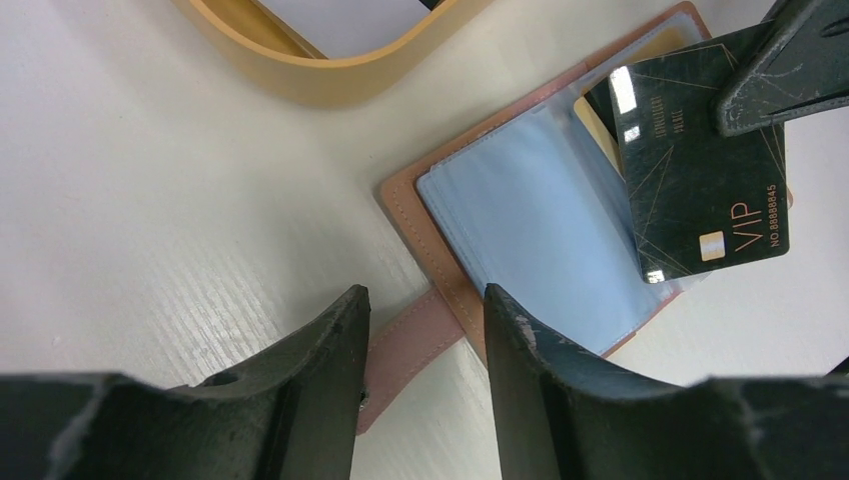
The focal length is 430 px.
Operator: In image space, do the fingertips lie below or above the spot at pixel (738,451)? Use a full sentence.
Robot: The fingertips appear above the spot at pixel (738,451) in the image.
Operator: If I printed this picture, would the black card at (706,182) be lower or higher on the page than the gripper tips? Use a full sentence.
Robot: The black card at (706,182) is higher in the picture.
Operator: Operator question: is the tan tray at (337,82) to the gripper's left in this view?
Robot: Yes.
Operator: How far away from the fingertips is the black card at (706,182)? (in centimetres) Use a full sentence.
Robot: The black card at (706,182) is located 11.1 cm from the end effector's fingertips.
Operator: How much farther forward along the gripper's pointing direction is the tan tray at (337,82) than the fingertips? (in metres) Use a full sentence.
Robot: Moving straight along its axis, the tool tip reaches the level of the tan tray at (337,82) after 0.035 m.
